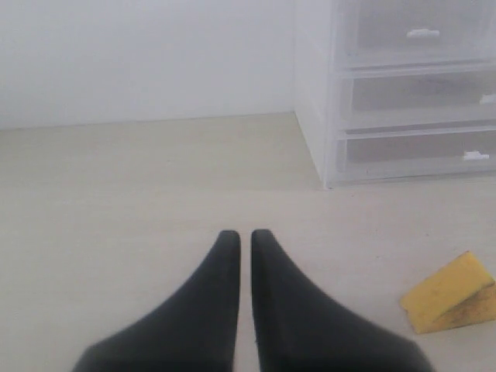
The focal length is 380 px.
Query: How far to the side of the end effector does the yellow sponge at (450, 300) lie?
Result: 6.1 in right or so.
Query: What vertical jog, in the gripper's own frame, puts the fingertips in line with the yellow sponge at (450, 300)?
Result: Go 5.0 in down.
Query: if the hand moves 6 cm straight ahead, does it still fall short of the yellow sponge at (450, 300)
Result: Yes.
